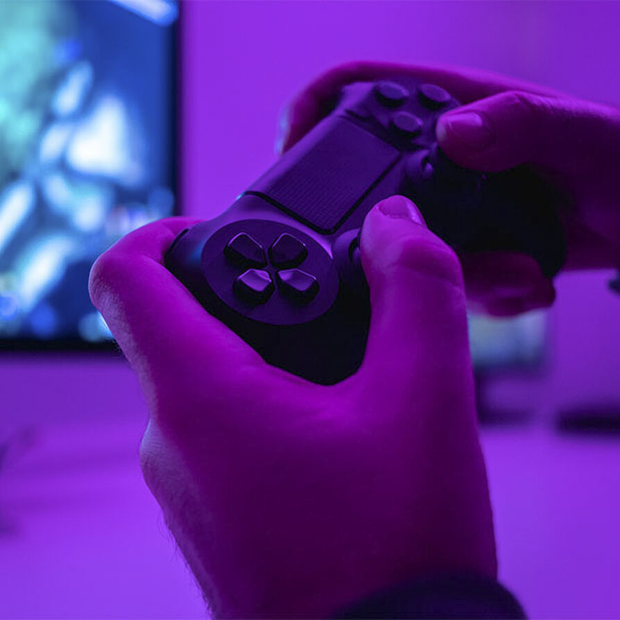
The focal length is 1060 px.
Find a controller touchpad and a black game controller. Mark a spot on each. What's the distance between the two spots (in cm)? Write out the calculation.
Controller touchpad: pixel (328, 175), depth ≈ 38.9 cm
Black game controller: pixel (323, 219), depth ≈ 37.0 cm
Offset in the image plane ≈ 1.8 cm
Depth offset = 38.9 − 37.0 = 1.9 cm
Distance = √(offset in the image plane² + depth offset²) = √(1.8² + 1.9²) = 2.6 cm
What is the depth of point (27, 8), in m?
0.535
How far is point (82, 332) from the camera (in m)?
0.561
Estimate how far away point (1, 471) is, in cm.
56.8
